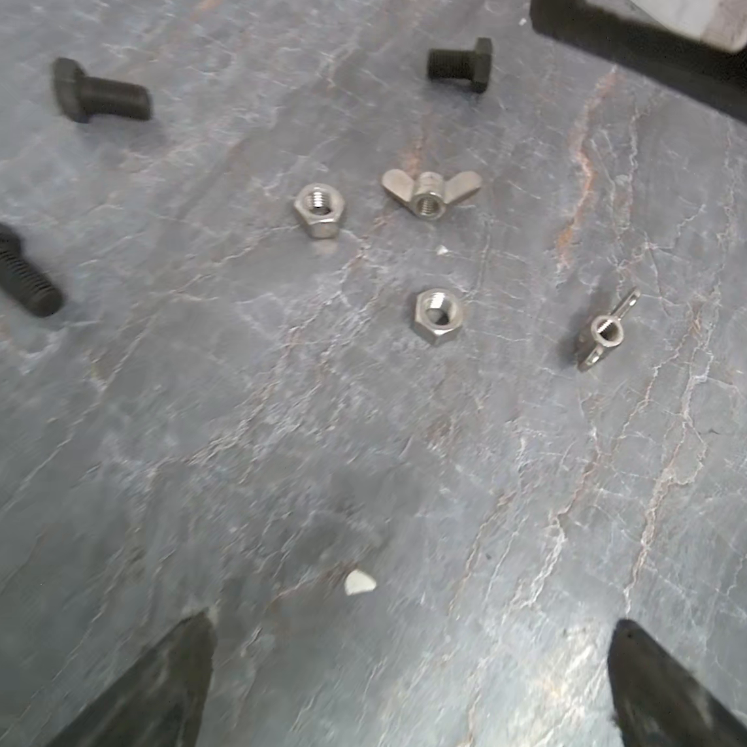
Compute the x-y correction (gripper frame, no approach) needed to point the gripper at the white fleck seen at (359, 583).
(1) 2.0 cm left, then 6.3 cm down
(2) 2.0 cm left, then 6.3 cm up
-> (1)
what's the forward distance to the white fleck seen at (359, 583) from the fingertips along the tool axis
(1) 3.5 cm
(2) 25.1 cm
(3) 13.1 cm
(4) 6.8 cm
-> (4)
